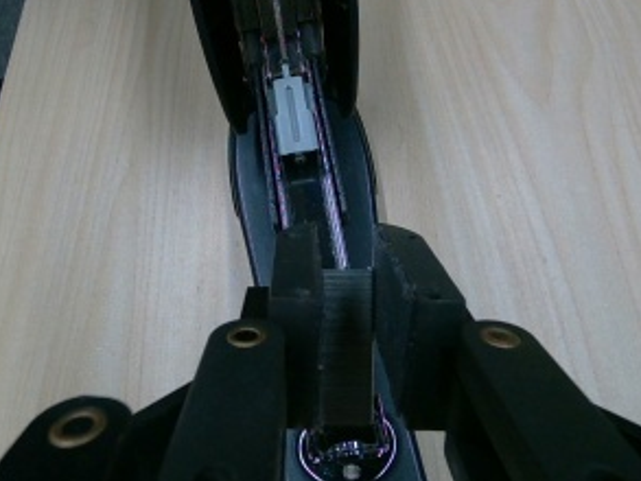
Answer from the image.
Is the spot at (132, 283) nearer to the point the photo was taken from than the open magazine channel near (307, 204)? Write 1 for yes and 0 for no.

0

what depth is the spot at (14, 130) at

Depth: 20.7 cm.

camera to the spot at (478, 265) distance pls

It's 17.1 cm away.

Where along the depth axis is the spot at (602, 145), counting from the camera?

That's 18.7 cm.

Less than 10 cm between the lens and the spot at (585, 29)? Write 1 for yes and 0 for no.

0

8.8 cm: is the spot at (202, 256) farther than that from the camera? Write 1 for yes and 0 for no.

1

